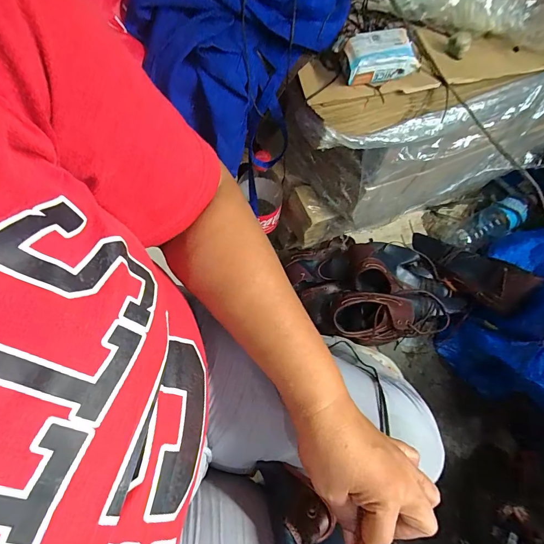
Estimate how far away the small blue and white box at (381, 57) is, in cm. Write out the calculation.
Opposite edges: (345, 63), (416, 51)
Physical span ≈ 8.5 cm
Span in the image = √((416 − 345)² + (63 − 51)²) = 72 px
Focal length ≈ 350 px
Distance = focal length × physical span ÷ span in the image = 350 × 8.5 ÷ 72 = 41.3 cm
